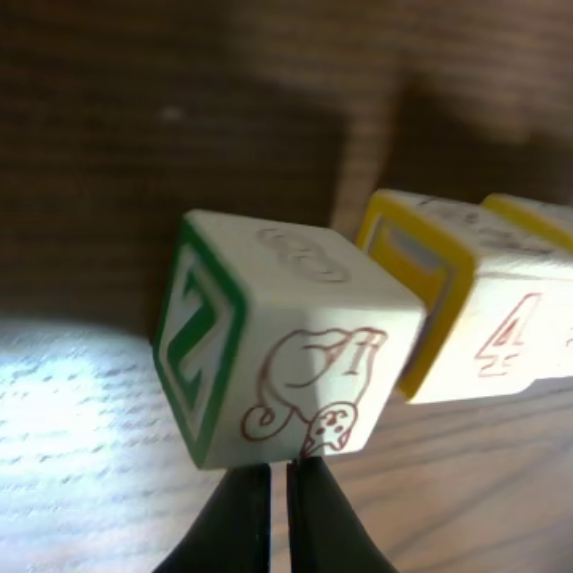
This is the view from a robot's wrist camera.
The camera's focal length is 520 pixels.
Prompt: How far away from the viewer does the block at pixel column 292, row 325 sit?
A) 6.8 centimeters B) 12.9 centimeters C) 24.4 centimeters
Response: A) 6.8 centimeters

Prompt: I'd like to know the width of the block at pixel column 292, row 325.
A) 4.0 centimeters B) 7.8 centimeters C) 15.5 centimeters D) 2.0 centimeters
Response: A) 4.0 centimeters

